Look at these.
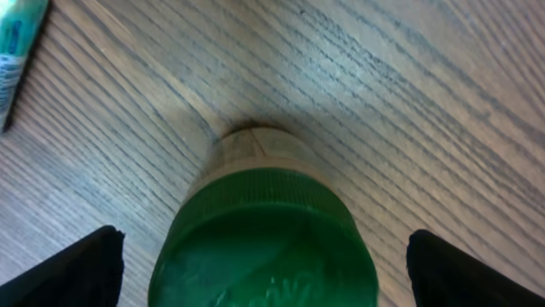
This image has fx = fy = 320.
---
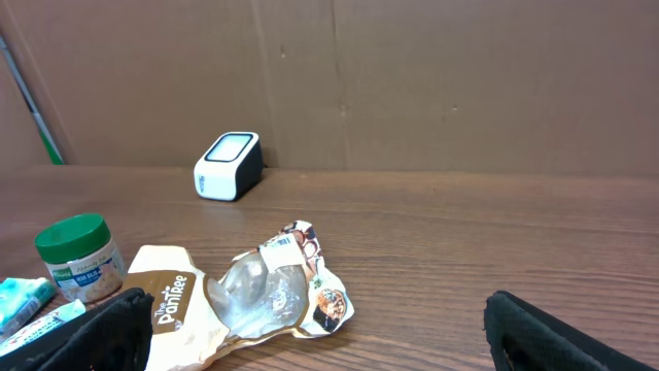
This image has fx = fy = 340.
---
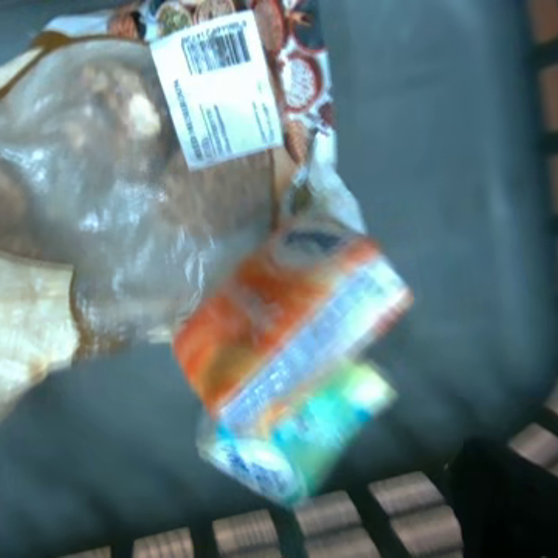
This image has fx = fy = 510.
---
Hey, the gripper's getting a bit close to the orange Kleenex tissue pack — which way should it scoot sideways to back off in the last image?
Left
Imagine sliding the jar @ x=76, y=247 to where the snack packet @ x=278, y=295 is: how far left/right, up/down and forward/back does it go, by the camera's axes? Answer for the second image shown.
Right by 22.1 cm, then down by 3.5 cm, then back by 4.4 cm
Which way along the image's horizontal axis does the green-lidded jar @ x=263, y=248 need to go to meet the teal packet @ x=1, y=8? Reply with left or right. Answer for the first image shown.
Left
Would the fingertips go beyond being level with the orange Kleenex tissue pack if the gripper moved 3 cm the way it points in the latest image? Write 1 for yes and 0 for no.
0
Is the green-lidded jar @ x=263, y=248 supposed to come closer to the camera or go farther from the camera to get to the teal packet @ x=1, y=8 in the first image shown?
Farther
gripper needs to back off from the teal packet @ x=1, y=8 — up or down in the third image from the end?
Down
